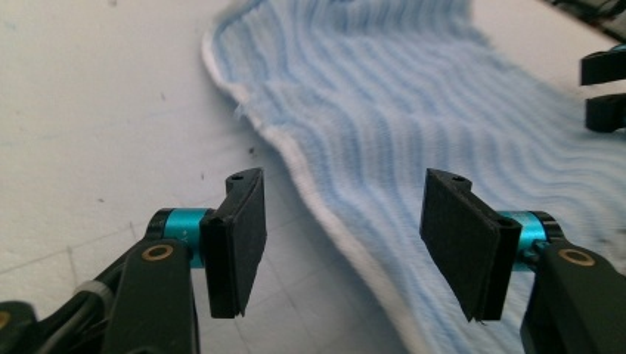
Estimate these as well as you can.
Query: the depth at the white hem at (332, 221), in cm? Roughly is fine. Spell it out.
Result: fourteen centimetres
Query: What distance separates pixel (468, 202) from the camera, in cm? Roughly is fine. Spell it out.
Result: eight centimetres
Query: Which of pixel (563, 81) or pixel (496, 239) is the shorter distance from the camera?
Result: pixel (496, 239)
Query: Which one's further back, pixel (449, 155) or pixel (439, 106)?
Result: pixel (439, 106)
